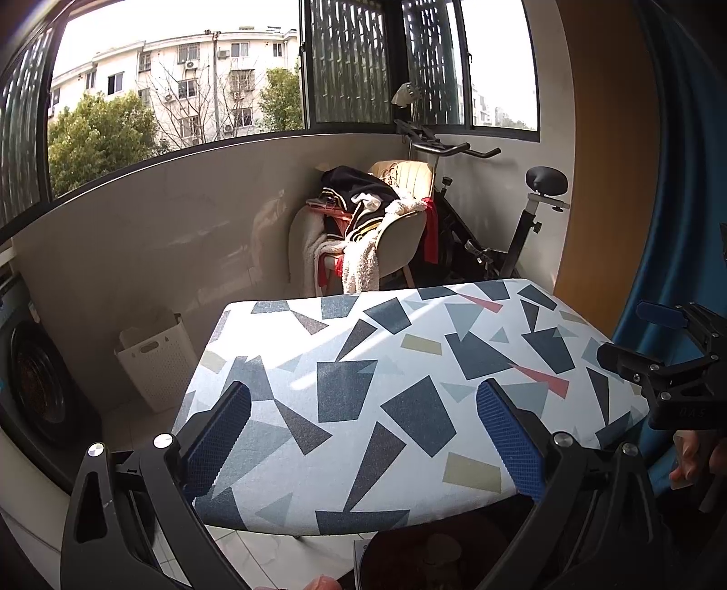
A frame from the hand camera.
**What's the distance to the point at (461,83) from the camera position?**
It's 134.5 centimeters away.

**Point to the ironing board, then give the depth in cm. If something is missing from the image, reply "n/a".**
(364,363), 53.3 centimeters

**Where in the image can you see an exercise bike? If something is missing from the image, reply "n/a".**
(523,218)

